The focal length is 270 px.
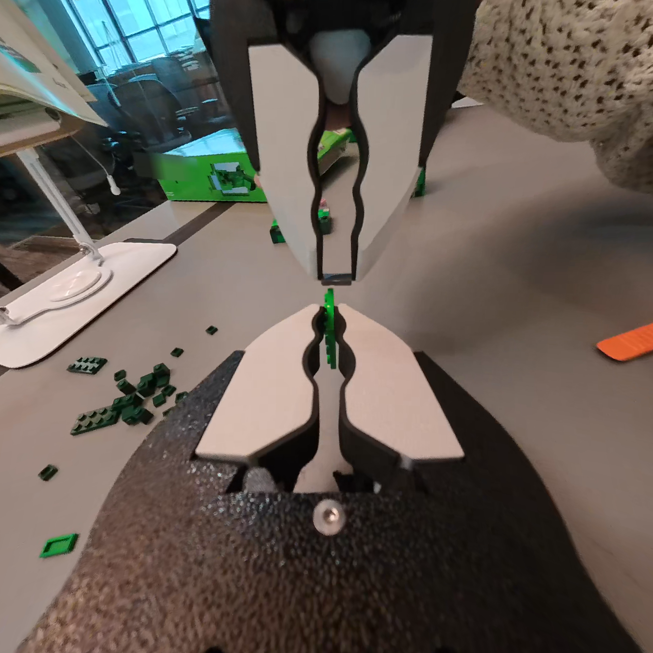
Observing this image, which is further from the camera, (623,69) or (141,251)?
(141,251)

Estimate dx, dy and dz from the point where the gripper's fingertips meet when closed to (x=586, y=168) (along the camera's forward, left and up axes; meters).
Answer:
(0.213, -0.337, 0.196)

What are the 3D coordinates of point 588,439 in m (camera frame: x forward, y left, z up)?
(0.144, -0.138, -0.059)

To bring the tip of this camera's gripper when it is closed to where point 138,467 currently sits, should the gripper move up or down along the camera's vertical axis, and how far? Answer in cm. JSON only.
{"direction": "down", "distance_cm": 4.0}

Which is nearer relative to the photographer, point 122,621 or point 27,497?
point 122,621

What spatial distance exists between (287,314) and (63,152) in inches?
127.50

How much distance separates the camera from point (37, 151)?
2238 millimetres

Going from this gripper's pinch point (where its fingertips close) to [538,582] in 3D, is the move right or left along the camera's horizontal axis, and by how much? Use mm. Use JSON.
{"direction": "right", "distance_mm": 32}

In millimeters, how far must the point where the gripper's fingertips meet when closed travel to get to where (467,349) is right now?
116

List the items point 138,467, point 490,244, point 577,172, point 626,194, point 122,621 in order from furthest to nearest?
1. point 577,172
2. point 626,194
3. point 490,244
4. point 138,467
5. point 122,621

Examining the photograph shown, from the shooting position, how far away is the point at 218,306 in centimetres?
28.4

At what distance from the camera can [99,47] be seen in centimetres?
403.6

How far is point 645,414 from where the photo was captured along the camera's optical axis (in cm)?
14.7

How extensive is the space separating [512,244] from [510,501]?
0.940 ft

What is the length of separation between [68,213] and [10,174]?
377.4 centimetres

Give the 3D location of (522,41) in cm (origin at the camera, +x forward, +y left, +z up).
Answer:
(15.6, -11.2, 16.3)

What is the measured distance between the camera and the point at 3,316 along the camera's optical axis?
301 millimetres

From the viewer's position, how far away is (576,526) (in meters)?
0.121

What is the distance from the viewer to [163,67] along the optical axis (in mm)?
2954

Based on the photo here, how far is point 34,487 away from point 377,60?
0.982ft

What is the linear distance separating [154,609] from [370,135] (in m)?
0.142

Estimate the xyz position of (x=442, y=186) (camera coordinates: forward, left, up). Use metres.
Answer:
(0.393, -0.166, 0.200)

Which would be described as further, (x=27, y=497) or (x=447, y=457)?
(x=27, y=497)

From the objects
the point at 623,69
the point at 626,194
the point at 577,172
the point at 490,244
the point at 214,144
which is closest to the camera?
the point at 623,69

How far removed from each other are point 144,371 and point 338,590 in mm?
250

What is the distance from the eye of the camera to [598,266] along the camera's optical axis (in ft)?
0.755

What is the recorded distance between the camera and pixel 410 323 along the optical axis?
0.222 meters
